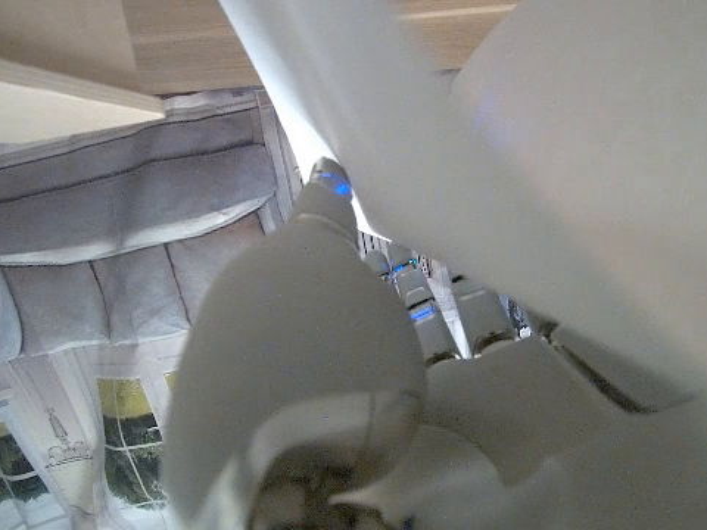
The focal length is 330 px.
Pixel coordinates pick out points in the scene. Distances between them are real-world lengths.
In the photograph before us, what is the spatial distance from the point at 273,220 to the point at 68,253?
399 millimetres

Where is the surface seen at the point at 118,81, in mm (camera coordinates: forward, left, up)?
(203, 128, 93)

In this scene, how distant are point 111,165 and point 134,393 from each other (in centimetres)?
37.9

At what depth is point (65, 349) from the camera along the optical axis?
0.722 m

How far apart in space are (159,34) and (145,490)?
0.752 m

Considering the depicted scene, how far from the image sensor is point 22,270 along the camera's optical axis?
69.1cm

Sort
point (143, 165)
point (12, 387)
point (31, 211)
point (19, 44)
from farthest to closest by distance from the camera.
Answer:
1. point (12, 387)
2. point (31, 211)
3. point (143, 165)
4. point (19, 44)

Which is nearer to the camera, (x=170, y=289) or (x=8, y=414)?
(x=170, y=289)

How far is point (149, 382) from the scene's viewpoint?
65.2 cm

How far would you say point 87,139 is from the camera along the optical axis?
2.025 feet

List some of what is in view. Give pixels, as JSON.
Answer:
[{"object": "paper", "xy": [635, 192]}]

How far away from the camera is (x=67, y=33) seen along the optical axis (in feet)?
0.603

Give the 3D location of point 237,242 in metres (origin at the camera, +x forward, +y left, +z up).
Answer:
(0.592, 0.193, 0.035)

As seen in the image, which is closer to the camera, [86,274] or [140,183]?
[140,183]

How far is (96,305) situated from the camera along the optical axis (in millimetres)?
694

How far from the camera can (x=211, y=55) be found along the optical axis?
1.403 ft

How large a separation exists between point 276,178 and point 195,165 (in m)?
0.131

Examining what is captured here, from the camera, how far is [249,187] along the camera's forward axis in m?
0.574
